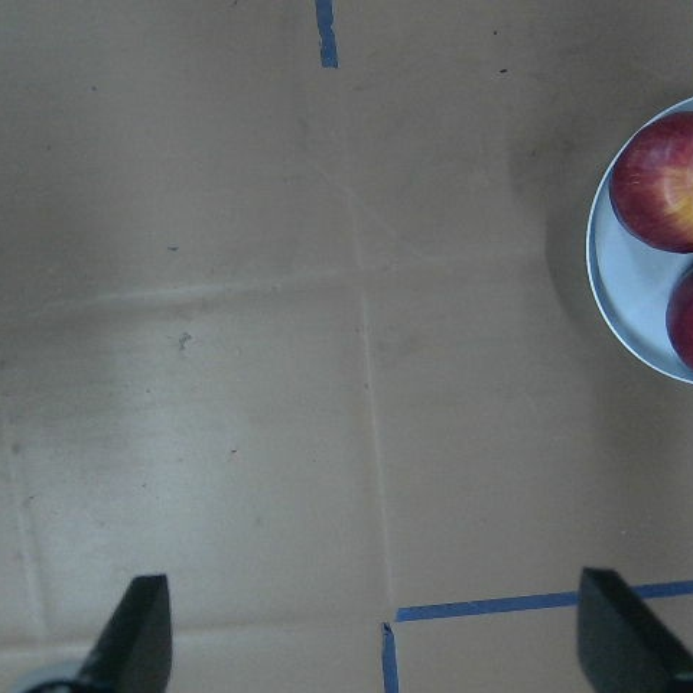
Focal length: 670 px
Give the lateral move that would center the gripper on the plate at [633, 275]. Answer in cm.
Right 18.7 centimeters
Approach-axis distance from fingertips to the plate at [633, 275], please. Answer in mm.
Approximately 284 millimeters
